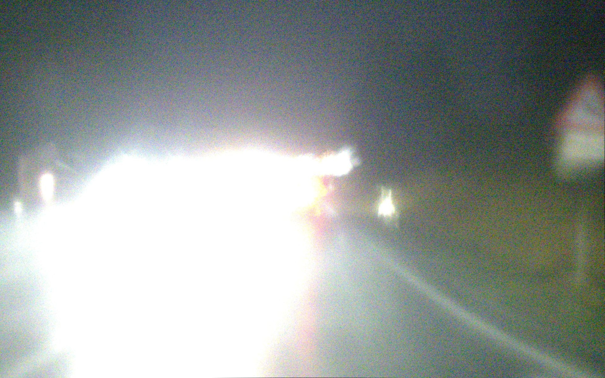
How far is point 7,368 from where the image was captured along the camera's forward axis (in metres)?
8.46

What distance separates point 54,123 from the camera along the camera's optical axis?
3588cm

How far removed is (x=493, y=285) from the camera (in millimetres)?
15162

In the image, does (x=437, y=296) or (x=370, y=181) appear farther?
(x=370, y=181)

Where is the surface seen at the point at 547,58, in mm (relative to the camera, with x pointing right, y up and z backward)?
(3140, 1603, -13725)

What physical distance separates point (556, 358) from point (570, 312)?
11.5ft

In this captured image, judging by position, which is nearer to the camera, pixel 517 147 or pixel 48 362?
pixel 48 362

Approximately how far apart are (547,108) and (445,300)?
279cm

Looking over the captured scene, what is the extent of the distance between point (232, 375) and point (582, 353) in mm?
3479

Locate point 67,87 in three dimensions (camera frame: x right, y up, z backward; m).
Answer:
(-7.75, 3.23, -35.94)

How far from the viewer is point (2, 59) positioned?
4962cm

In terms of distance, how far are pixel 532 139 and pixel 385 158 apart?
208ft

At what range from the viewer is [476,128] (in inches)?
552

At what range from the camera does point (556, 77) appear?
540 inches

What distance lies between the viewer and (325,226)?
3172cm

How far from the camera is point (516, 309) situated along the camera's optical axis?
1347cm

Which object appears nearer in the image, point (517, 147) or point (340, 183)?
point (517, 147)

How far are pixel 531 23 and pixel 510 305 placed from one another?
3.56 metres

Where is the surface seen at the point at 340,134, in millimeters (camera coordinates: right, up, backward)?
(2866, 3559, -77144)

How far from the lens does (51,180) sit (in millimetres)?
43565

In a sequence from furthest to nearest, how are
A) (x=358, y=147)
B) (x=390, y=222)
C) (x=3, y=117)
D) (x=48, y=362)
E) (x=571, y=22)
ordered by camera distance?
(x=358, y=147)
(x=3, y=117)
(x=390, y=222)
(x=571, y=22)
(x=48, y=362)

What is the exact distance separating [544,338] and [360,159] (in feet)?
218

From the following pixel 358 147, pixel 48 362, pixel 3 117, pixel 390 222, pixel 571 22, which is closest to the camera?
pixel 48 362
